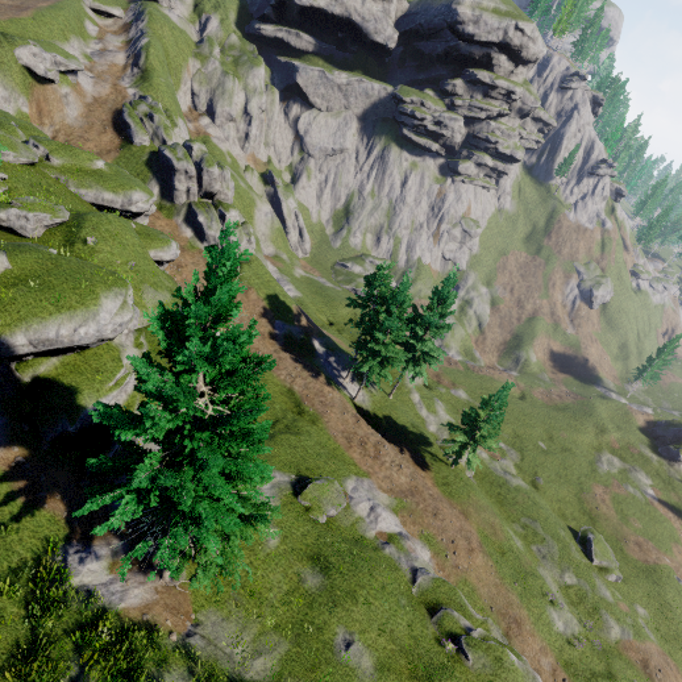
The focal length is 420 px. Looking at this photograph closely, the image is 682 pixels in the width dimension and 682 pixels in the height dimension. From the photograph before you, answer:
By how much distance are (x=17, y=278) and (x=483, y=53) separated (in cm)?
7591

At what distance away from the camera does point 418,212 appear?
7800cm

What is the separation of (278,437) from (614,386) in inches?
2816

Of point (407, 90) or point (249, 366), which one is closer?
point (249, 366)

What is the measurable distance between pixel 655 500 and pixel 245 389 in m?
61.9

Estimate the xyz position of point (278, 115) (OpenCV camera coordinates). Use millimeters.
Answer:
(-10551, -37032, 71815)

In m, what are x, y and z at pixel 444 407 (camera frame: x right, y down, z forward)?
(12.69, 8.41, 52.44)

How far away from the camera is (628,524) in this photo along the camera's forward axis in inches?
1887

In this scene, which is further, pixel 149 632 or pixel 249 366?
pixel 149 632

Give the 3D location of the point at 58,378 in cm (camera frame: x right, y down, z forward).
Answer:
(-1246, 169, 1796)

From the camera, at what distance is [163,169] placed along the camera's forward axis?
45.2 meters

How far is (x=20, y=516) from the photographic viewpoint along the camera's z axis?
535 inches

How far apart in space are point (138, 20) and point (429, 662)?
78.3 m

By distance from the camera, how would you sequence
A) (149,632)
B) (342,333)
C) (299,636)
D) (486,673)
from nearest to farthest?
(149,632) < (299,636) < (486,673) < (342,333)

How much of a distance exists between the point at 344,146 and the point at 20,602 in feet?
248

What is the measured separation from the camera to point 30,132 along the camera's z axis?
3443 centimetres

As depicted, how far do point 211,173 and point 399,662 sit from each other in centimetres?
4401

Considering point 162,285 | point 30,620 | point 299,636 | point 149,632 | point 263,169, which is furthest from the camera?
point 263,169

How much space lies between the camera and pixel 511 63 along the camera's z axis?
7283 centimetres

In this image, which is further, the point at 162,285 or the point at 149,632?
the point at 162,285

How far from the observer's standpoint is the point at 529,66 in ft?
247

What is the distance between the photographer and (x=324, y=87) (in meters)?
71.7

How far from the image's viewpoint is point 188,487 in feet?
36.9
